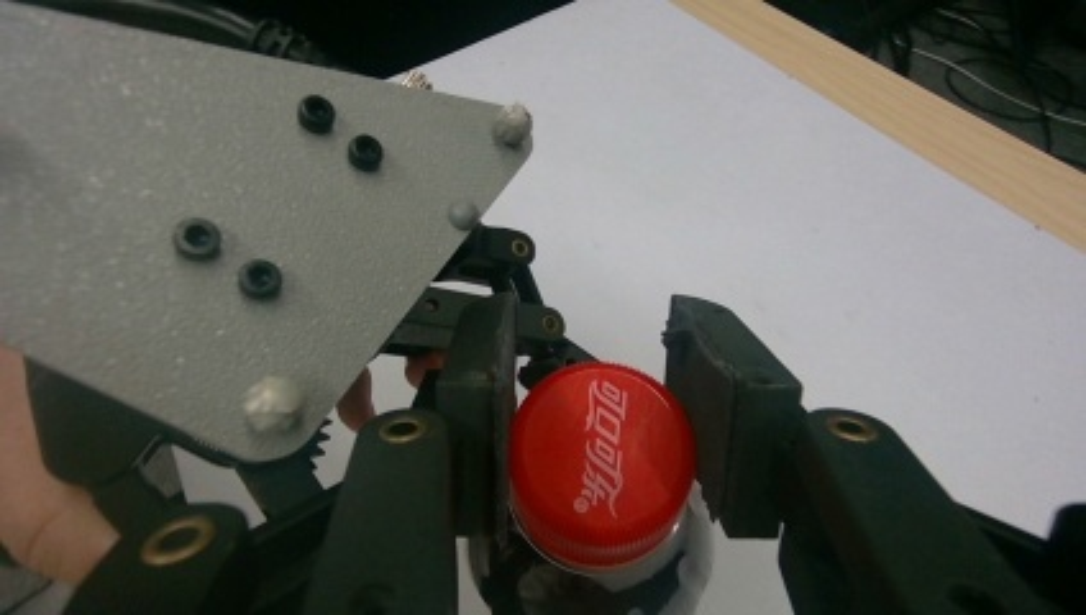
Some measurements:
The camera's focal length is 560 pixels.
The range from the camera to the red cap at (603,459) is 9 cm.
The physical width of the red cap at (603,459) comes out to 3 cm.
